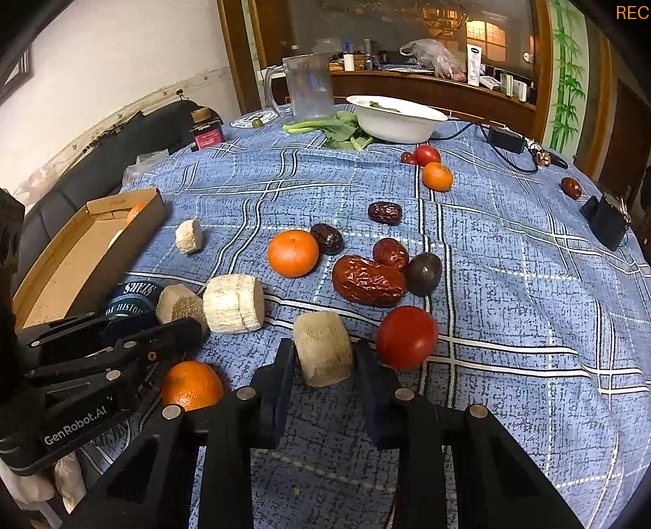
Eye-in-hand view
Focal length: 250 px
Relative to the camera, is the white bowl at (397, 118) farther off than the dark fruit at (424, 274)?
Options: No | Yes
Yes
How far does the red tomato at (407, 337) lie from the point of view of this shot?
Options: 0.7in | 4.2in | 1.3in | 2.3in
4.2in
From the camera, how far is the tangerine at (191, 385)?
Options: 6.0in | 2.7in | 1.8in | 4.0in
4.0in
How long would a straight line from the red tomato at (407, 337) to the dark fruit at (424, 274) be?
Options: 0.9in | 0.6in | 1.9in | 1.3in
1.9in
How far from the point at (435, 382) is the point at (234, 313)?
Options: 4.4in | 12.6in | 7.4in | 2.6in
4.4in
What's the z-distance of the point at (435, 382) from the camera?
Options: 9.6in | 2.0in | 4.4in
4.4in
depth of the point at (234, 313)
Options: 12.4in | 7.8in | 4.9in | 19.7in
4.9in
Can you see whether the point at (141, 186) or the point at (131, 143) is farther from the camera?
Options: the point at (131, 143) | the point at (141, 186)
the point at (131, 143)
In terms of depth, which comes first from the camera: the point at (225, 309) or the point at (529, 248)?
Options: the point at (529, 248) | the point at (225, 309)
the point at (225, 309)
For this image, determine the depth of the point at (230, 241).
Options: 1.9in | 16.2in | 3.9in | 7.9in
7.9in
